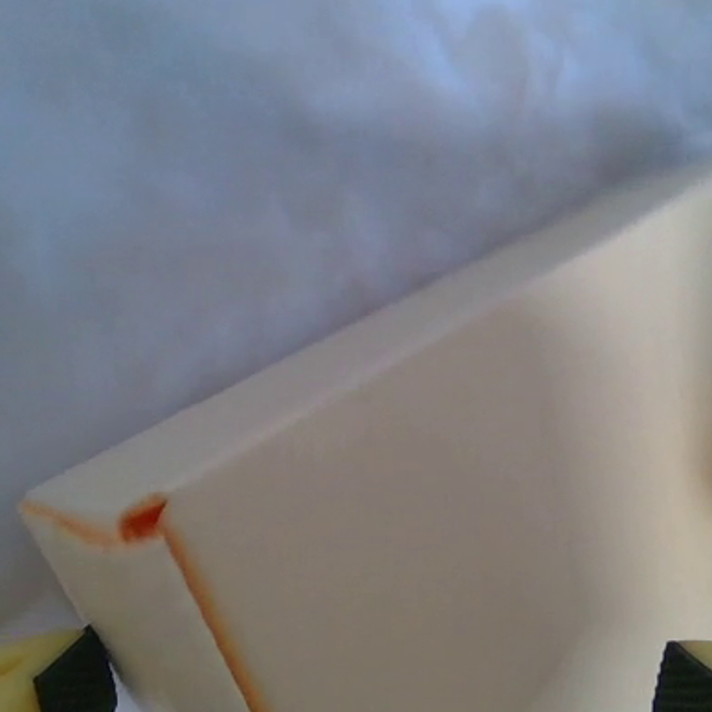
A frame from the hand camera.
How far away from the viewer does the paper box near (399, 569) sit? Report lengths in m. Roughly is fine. Around 0.09m.
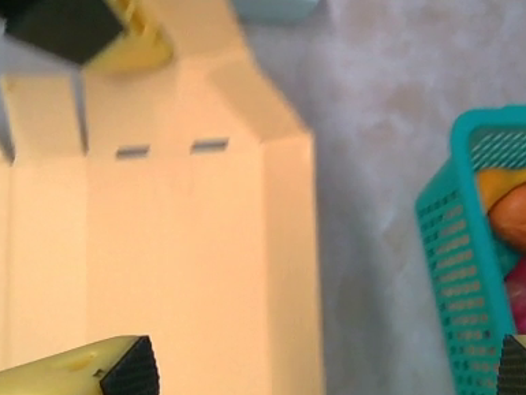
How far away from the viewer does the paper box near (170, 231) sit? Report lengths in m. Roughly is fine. Around 0.27m.
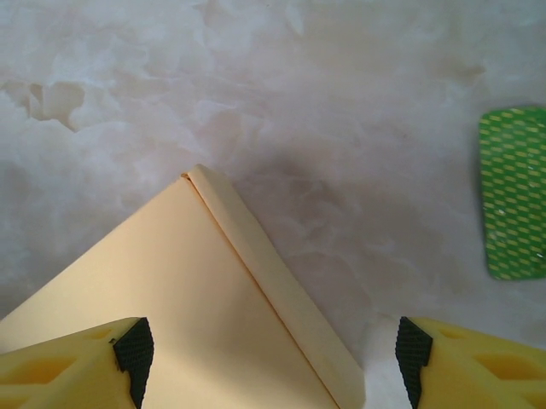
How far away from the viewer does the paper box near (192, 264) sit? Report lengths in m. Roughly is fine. Around 0.12m.
